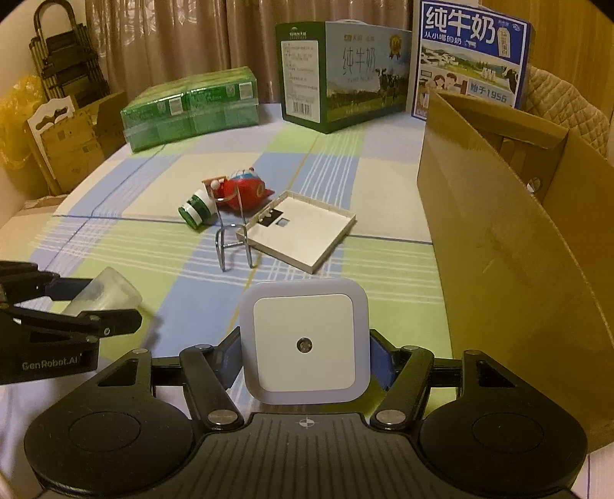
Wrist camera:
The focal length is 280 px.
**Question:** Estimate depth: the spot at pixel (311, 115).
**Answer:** 17.8 inches.

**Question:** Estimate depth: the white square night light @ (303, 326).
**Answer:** 4.8 inches.

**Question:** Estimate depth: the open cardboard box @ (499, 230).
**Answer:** 4.9 inches.

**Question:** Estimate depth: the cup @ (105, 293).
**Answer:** 6.7 inches.

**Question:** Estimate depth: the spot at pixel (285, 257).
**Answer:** 9.9 inches.

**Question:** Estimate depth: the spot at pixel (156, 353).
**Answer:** 7.5 inches.

